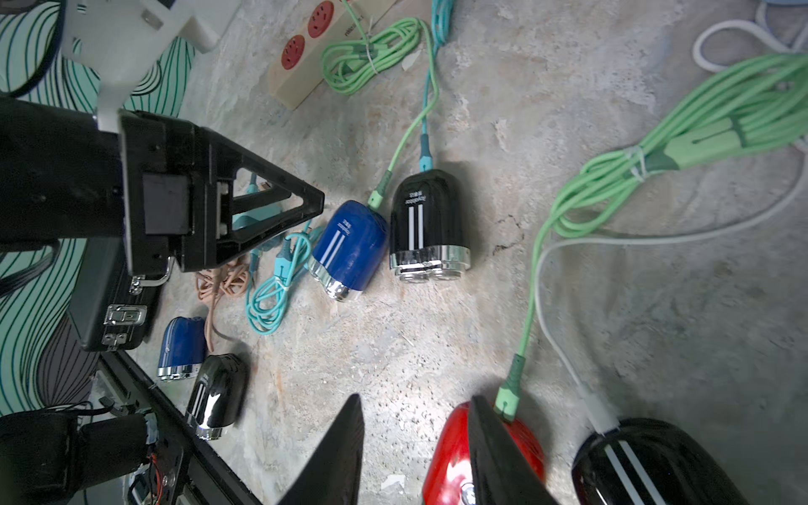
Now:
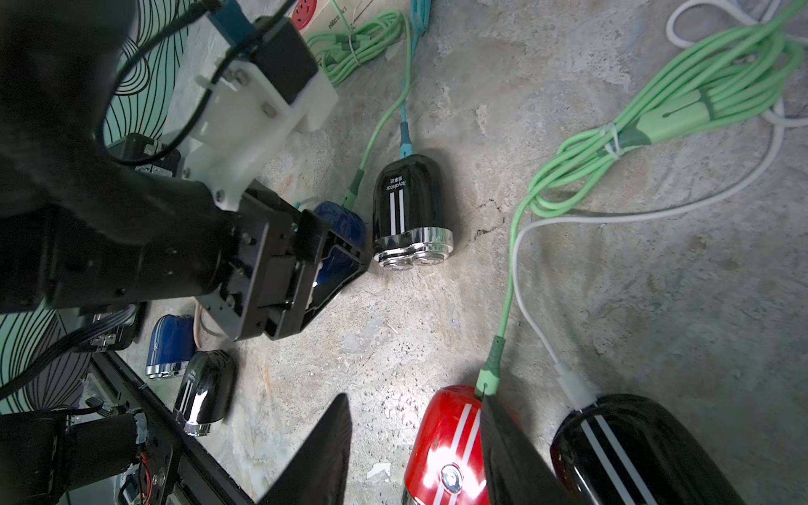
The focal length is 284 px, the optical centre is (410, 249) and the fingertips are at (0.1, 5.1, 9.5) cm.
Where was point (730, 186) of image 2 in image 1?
[758, 213]
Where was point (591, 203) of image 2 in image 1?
[613, 223]
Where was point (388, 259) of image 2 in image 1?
[404, 273]
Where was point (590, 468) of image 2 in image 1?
[614, 493]
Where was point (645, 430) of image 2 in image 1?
[669, 457]
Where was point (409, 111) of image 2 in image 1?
[428, 123]
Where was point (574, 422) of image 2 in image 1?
[598, 446]
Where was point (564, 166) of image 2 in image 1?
[589, 187]
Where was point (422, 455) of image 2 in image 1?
[441, 469]
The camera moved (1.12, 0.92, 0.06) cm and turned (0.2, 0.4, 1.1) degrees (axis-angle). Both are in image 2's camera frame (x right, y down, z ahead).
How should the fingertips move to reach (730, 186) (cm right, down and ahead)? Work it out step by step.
In image 1: (758, 213)
Lens distortion: small
Without the rotation = (758, 213) rotated by (-0.2, -0.4, -1.1) degrees = (752, 208)
Disparity in x = 752 - 730 = 22 px
Pixels from centre = 752 - 410 = 342 px
Depth = (focal length * move right - pixels from centre * move ahead) / disparity = (284 * 1.12 - 342 * 0.06) / 22 = (318.08 - 20.52) / 22 = 297.56 / 22 = 13.5 cm
Right of the camera ~ 15.3 cm
Down from the camera ~ -2.8 cm
From the fingertips = (right, down, depth) - fingertips = (15.3, -2.8, 13.5) - (0.1, 5.1, 9.5) = (15.2, -7.9, 4.0) cm
If I closed now, would that point be between the fingertips? no
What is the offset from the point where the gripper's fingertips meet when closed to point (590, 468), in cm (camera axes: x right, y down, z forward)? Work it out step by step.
In image 1: (614, 493)
Lens distortion: small
Without the rotation = (614, 493) rotated by (-0.2, -0.4, -1.1) degrees = (616, 490)
Disparity in x = 616 - 590 = 26 px
Pixels from centre = 616 - 410 = 206 px
Depth = (focal length * move right - pixels from centre * move ahead) / disparity = (284 * 1.12 - 206 * 0.06) / 26 = (318.08 - 12.36) / 26 = 305.72 / 26 = 11.8 cm
Right of the camera ~ 7.5 cm
Down from the camera ~ 8.5 cm
From the fingertips = (right, down, depth) - fingertips = (7.5, 8.5, 11.8) - (0.1, 5.1, 9.5) = (7.4, 3.4, 2.3) cm
If I closed now, would that point be between the fingertips? no
